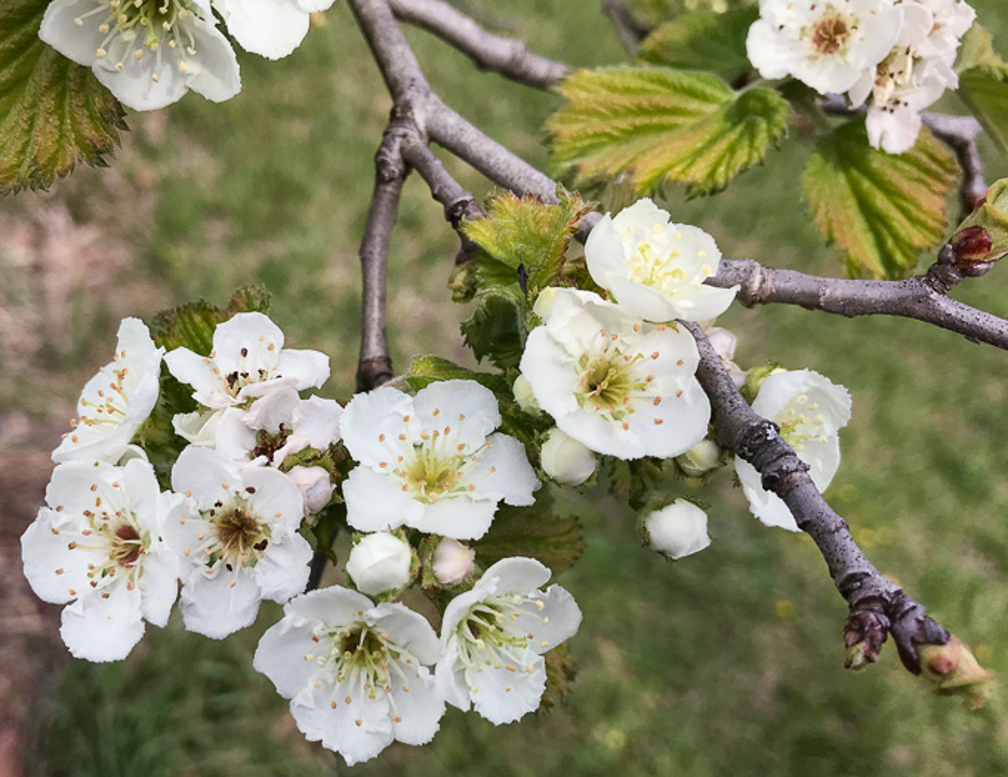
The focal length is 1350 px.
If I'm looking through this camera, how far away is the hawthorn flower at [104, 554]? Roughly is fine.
18 centimeters
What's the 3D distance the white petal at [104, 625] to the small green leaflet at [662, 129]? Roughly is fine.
11 centimeters
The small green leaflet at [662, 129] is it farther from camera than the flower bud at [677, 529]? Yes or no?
Yes
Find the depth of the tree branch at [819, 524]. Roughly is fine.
15 centimeters
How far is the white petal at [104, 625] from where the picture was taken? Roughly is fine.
17 centimeters
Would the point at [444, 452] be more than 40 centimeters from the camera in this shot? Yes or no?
No
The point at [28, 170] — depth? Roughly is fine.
18 centimeters
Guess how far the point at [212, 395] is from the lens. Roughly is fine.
17 centimeters
